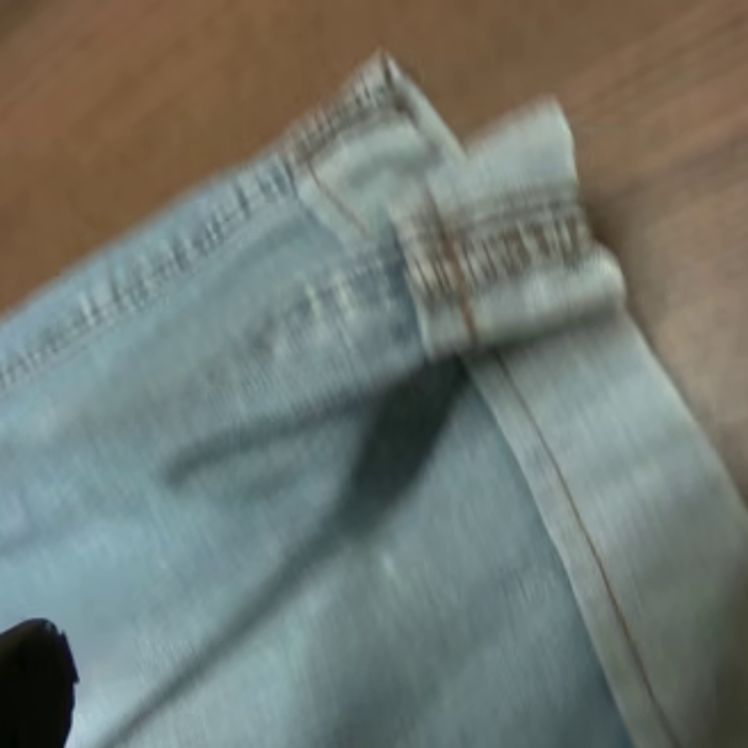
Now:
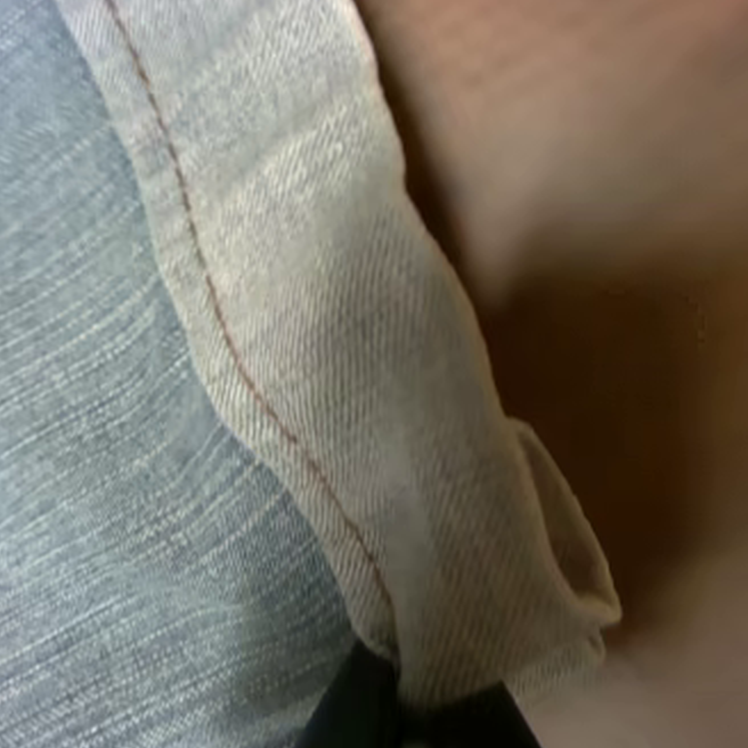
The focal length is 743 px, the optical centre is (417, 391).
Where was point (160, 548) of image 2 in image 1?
out of view
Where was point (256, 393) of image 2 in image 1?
[652, 702]
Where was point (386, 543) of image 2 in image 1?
out of view
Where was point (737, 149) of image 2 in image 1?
out of view
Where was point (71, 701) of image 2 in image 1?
out of view
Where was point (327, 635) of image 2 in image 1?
out of view
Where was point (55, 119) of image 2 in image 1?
[516, 484]
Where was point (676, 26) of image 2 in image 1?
out of view
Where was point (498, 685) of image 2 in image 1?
on the gripper
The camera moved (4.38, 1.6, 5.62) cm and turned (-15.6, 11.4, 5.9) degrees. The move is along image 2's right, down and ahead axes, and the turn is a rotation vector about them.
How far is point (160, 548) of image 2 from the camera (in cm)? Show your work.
Match in image 1: out of view, so can't triangulate
Depth by eye ≈ 11.8 cm
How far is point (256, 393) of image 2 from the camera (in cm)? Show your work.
Match in image 1: (652, 702)
Lens distortion: small
Without the rotation = (652, 702) rotated by (15.6, -11.4, -5.9) degrees = (504, 460)
Parallax in x = 504 - 256 = 248 px
Pixels from centre = 504 - 417 = 87 px
Depth = (focal length · move right - pixels from centre · move ahead) / parallax = (743 · 4.38 - 87 · 5.62) / 248 = (3254.34 - 488.94) / 248 = 2765.4 / 248 = 11.2 cm
